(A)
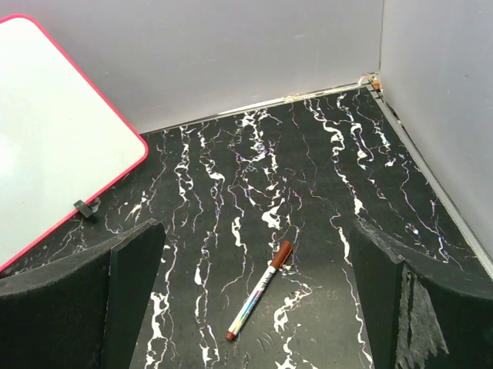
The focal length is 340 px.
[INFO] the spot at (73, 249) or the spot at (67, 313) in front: The spot at (67, 313)
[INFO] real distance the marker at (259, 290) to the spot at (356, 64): 515 millimetres
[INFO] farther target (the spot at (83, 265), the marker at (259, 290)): The marker at (259, 290)
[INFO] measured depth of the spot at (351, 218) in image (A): 456 millimetres
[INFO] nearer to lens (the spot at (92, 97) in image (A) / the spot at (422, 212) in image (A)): The spot at (422, 212) in image (A)
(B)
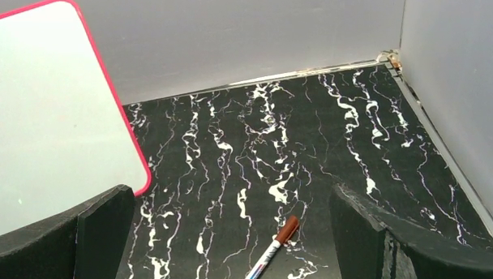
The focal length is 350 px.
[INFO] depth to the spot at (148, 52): 705 millimetres
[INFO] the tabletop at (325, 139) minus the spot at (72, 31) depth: 76 millimetres
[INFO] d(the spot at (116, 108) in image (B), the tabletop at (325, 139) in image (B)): 319 millimetres
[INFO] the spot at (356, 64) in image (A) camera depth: 680 millimetres
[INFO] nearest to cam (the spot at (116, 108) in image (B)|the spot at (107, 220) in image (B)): The spot at (107, 220) in image (B)
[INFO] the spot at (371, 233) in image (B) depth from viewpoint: 101 millimetres
